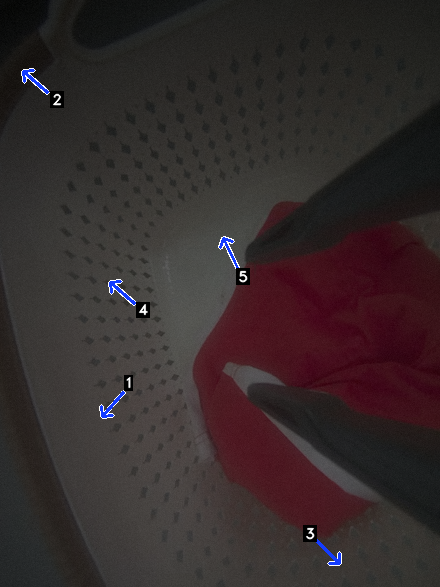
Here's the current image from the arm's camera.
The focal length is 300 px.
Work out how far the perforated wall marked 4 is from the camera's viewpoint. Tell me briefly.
Somewhere near 8.7 inches.

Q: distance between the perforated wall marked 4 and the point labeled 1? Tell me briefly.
3.7 inches

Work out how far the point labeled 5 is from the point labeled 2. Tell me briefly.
About 6.7 inches, straight-line.

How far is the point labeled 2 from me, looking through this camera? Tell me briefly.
Estimated at 4.8 inches.

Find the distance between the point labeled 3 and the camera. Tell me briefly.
6.2 inches.

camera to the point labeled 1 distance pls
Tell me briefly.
About 6.9 inches from the camera.

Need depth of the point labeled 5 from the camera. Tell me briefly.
The point labeled 5 sits about 10.5 inches away.

